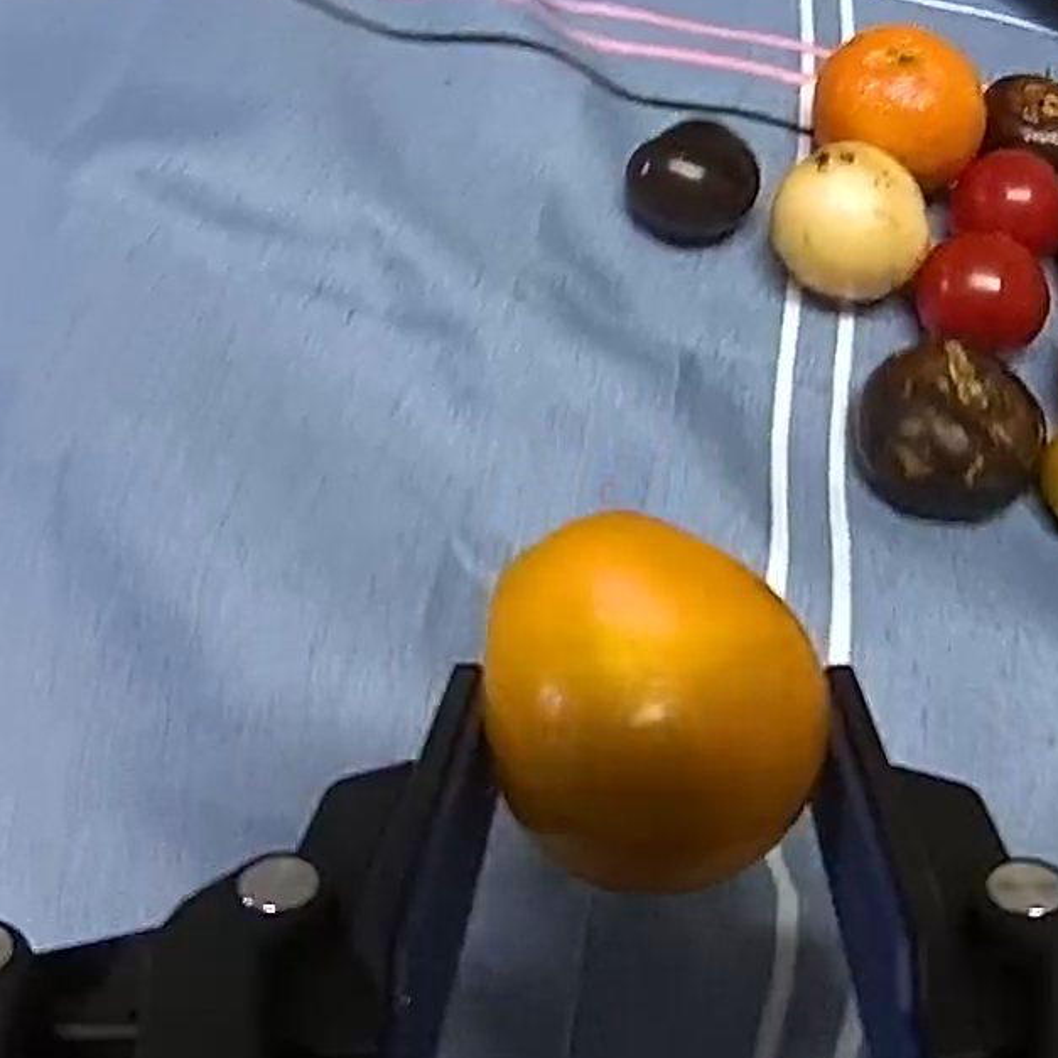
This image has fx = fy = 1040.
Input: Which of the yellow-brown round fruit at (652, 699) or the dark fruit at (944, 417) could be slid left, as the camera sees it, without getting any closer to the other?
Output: The yellow-brown round fruit
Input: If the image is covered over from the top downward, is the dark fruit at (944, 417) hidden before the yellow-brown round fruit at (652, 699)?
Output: Yes
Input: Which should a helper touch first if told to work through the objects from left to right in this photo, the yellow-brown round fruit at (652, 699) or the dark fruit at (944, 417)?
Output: The yellow-brown round fruit
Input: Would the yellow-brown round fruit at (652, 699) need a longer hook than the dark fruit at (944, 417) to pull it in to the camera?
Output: No
